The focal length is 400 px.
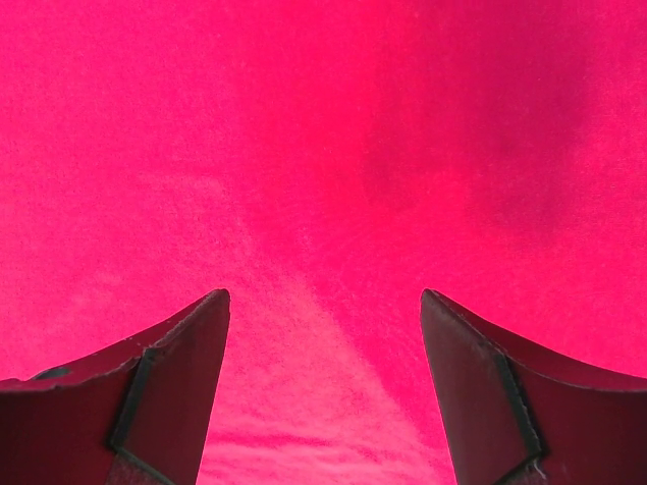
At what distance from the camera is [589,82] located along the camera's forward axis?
0.140m

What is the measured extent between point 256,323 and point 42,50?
0.177 metres

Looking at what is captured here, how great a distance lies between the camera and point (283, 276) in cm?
20.9

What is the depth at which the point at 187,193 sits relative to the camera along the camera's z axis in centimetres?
20.6

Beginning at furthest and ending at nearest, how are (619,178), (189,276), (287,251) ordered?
(189,276) > (287,251) > (619,178)

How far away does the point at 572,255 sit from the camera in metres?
0.163

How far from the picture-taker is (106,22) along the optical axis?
7.25 inches

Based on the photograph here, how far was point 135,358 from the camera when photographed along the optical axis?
0.276ft

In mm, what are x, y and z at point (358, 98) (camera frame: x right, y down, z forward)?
(14, -60, 165)

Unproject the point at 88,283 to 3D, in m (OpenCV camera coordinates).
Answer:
(-0.150, 0.026, 0.253)

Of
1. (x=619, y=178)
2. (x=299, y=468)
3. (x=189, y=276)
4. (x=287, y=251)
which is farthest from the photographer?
(x=299, y=468)

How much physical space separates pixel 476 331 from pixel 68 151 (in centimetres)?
22.6

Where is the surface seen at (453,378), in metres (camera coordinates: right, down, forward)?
(0.036, 0.038, 0.110)

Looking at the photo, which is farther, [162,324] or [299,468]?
[299,468]

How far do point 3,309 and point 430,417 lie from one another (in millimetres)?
302

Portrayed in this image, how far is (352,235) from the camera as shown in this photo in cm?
18.9

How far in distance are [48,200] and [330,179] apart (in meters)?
0.175

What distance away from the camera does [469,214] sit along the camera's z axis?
0.556ft

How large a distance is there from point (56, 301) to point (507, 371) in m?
0.288

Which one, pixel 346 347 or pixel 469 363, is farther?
pixel 346 347

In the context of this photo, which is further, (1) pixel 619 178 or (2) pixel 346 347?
(2) pixel 346 347

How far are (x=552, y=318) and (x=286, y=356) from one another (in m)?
0.138

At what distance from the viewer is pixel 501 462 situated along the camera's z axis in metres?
0.080
